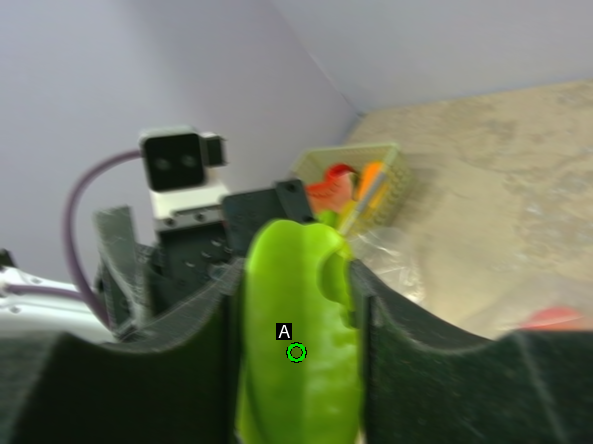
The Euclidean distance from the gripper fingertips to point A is 42 mm.
